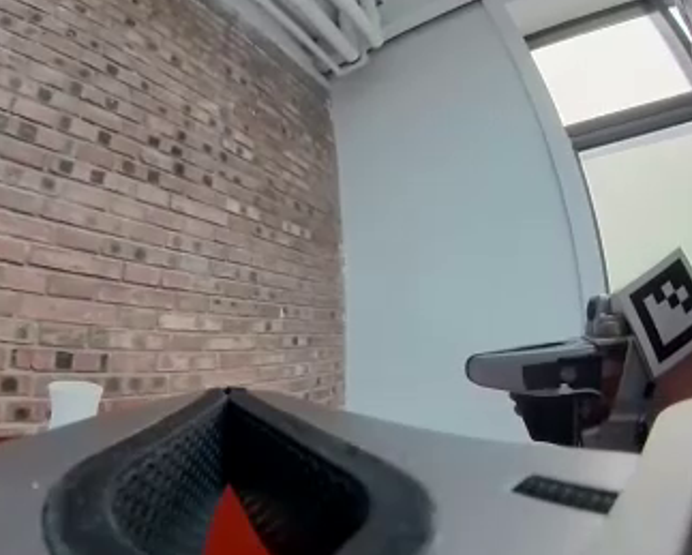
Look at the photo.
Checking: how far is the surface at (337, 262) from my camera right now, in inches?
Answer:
~66.4 in.
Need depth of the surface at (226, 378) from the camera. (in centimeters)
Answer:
~97.4 cm.
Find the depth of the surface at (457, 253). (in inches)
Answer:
~61.3 in.
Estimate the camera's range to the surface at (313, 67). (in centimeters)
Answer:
~177.8 cm.
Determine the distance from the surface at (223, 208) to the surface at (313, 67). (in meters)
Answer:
~1.329 m.
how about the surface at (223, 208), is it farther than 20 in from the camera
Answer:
Yes.
